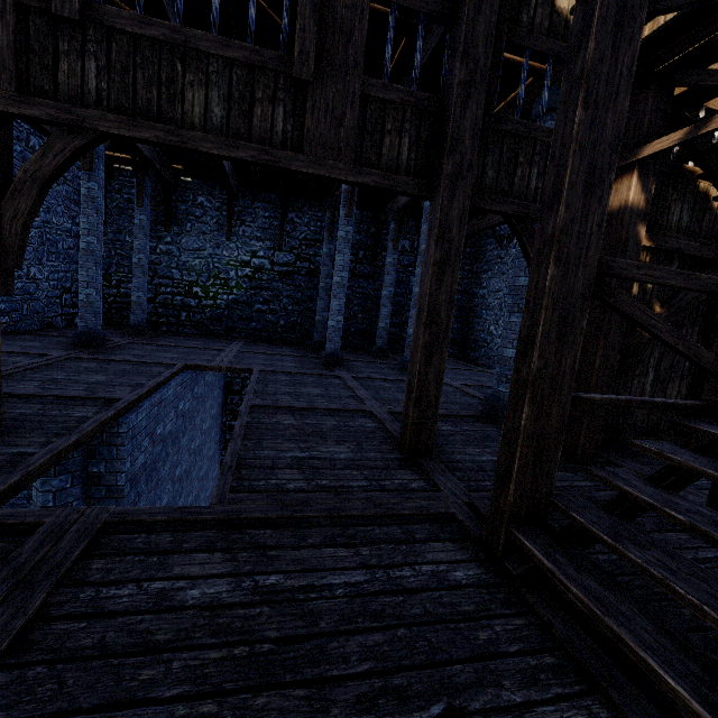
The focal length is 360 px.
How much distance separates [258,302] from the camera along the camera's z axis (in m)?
15.1

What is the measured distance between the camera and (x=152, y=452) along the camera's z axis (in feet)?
19.7

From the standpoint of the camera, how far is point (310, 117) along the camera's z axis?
3.67m

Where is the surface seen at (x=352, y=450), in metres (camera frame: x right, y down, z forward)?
(-0.07, 1.09, 4.30)

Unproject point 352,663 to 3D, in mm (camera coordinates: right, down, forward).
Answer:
(-29, 1439, 1696)

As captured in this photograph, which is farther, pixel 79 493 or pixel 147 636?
pixel 79 493

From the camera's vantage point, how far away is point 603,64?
2076 mm

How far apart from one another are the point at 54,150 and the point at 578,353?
4.69 meters

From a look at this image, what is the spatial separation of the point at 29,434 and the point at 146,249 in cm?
980

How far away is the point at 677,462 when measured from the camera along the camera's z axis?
7.80 feet

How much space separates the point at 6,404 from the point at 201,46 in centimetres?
471

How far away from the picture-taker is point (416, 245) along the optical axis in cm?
1620

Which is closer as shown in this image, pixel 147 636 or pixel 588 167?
pixel 147 636

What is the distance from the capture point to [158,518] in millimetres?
2557

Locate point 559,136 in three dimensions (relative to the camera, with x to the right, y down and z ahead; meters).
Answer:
(1.24, -1.38, 2.22)

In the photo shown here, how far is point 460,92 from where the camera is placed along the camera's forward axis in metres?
3.70

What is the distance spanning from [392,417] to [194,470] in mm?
6922

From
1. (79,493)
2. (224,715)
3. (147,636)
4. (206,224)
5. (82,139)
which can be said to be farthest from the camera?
(206,224)

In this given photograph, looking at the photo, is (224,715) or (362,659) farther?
(362,659)

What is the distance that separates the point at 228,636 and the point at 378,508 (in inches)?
58.7

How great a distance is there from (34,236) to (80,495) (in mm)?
10043

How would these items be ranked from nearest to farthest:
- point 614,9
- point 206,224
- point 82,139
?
point 614,9
point 82,139
point 206,224

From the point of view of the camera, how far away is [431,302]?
157 inches
